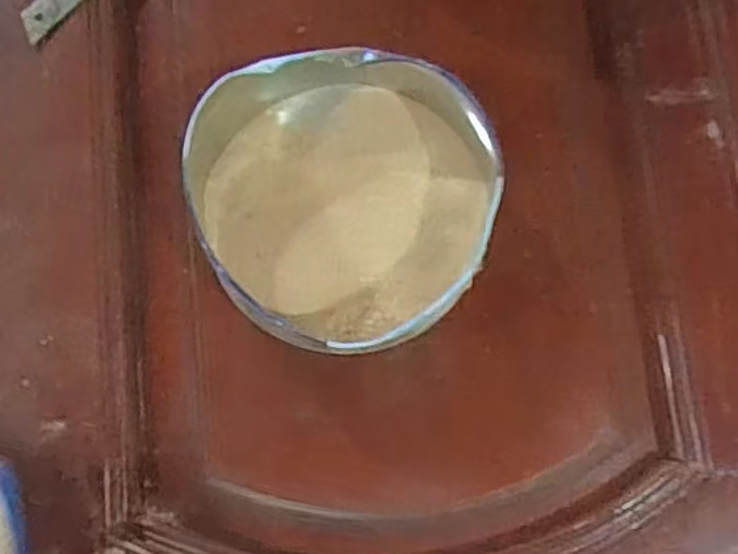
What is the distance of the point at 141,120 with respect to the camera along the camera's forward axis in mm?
432

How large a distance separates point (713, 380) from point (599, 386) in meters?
0.058

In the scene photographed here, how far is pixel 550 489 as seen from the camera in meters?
0.394

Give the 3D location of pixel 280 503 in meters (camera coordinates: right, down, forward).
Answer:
(-0.045, 0.114, 0.391)

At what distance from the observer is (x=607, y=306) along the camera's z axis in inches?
16.14

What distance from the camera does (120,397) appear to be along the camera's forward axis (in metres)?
0.401

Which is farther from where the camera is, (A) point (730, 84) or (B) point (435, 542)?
(A) point (730, 84)

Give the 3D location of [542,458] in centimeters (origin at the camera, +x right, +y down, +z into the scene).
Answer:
(9.0, 9.4, 39.8)

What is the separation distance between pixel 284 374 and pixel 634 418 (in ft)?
0.600

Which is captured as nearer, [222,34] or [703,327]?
[703,327]

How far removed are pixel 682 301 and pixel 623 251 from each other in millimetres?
40

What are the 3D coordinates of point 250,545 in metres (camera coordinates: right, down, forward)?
(-0.059, 0.134, 0.386)

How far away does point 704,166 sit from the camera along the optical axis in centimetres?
42.0

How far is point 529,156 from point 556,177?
0.019 meters

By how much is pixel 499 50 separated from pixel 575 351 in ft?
0.580

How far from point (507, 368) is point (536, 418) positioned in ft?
0.097

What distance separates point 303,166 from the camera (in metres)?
0.416

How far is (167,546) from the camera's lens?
0.386m

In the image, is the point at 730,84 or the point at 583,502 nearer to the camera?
the point at 583,502

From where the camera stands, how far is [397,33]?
17.50 inches

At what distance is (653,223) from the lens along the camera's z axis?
41.8cm
